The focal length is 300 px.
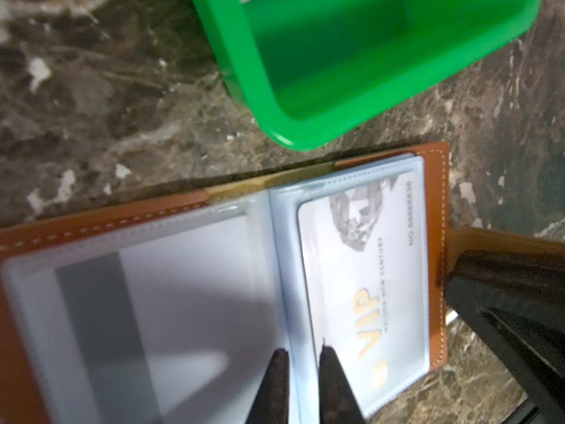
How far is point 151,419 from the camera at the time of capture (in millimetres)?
90

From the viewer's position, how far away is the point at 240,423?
0.336ft

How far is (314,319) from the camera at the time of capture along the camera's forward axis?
0.345 feet

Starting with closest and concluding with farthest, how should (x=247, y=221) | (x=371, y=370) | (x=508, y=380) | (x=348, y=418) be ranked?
(x=348, y=418)
(x=247, y=221)
(x=371, y=370)
(x=508, y=380)

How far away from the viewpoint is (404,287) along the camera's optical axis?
0.402ft

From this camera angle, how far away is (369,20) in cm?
10.2

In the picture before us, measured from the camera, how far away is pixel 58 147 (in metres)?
0.08

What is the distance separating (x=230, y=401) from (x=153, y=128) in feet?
0.26

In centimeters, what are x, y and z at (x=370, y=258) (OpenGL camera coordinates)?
(3.3, -1.6, -11.1)

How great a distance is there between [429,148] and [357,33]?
54 mm

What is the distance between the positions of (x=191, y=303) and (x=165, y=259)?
1.4 cm

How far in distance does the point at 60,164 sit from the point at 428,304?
14.0 cm

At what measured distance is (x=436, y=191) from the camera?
129mm

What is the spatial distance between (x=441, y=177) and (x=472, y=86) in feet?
0.14

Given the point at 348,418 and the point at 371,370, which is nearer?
the point at 348,418

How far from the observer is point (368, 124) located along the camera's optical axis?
0.11 metres

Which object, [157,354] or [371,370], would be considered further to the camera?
[371,370]

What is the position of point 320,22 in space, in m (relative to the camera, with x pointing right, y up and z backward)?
(0.013, 0.058, -0.095)

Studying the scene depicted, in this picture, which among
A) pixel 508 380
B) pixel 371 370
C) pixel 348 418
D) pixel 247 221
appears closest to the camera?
pixel 348 418

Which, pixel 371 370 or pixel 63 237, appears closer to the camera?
pixel 63 237

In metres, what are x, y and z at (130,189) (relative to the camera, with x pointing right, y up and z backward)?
(-0.041, 0.006, -0.084)

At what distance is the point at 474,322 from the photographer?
127 mm

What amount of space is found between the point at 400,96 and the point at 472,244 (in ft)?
0.33
